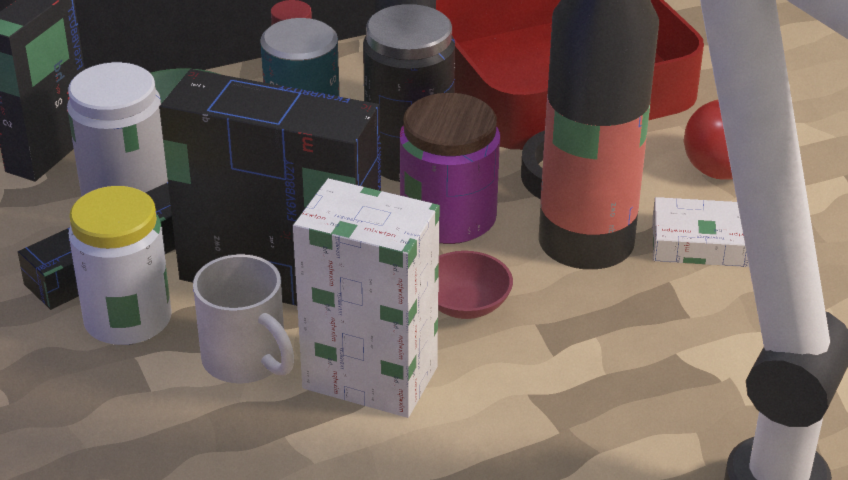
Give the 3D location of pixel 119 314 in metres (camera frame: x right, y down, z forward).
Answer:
(-0.251, 0.061, 1.320)

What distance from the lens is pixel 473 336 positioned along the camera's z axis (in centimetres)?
136.0

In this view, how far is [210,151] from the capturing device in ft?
4.31

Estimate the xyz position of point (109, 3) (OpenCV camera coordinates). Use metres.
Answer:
(-0.375, -0.282, 1.905)

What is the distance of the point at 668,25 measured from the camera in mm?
1674

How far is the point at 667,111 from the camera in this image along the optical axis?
162.1 cm

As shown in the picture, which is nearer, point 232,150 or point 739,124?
point 739,124

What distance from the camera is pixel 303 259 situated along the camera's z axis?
1.22 metres

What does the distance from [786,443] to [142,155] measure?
63.2 cm

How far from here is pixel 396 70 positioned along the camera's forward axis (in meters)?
1.45

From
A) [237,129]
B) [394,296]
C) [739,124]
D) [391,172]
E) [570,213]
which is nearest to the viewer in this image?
[739,124]

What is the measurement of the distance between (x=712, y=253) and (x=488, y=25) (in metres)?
0.43

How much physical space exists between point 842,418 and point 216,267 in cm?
52.2

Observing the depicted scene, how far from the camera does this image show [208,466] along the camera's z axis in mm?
1240

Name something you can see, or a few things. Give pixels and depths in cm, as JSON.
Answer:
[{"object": "jar", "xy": [119, 265], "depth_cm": 128.9}]

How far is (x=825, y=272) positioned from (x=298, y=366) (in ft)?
1.57

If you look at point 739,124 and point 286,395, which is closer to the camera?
point 739,124

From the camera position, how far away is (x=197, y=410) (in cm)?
128.8
